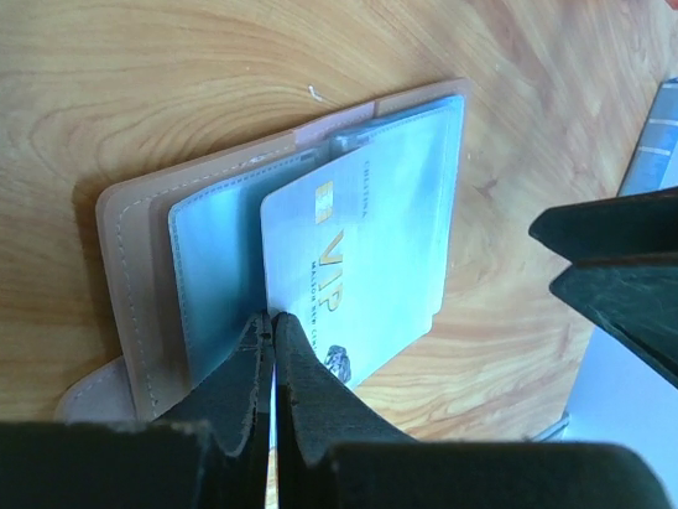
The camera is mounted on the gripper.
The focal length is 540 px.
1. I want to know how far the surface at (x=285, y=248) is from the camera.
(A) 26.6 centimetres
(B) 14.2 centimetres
(B)
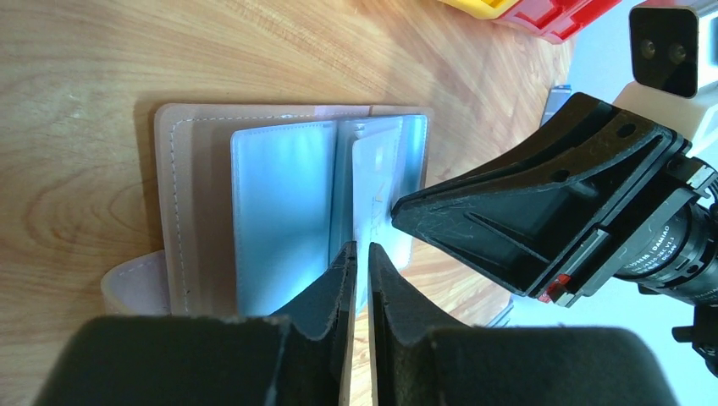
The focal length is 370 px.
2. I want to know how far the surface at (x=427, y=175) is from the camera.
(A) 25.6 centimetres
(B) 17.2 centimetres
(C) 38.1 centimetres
(A)
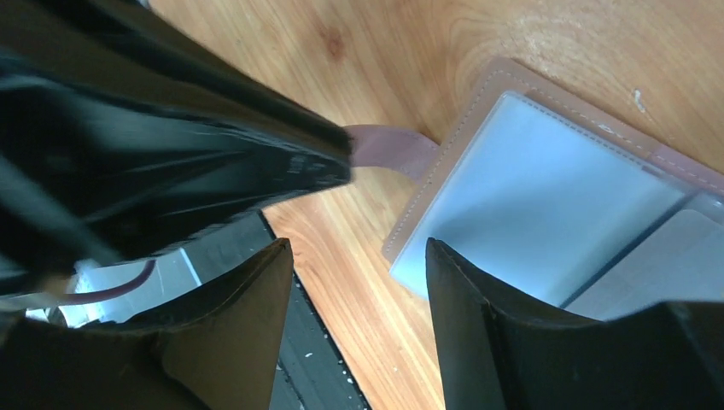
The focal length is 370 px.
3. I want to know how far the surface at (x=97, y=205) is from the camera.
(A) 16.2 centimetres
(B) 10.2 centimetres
(B)
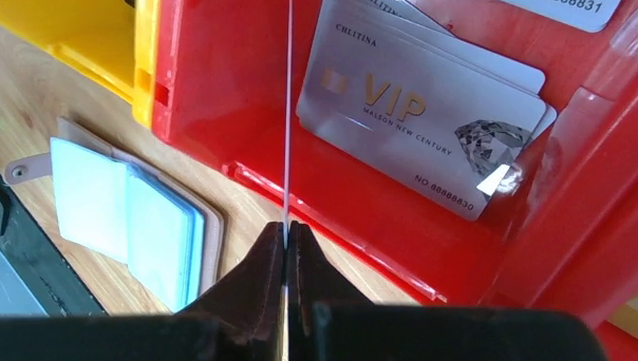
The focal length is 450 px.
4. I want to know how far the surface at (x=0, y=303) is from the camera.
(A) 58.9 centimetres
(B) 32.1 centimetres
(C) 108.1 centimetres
(A)
